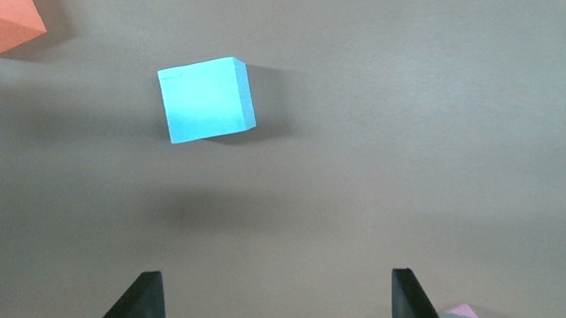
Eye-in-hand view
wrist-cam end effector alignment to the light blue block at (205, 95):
Left 3 in, then up 3 in.
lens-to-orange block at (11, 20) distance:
12 in.
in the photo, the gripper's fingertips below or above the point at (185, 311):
Above.
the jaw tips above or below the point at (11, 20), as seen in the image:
Below.
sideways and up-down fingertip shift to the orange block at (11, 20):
Left 9 in, then up 5 in.
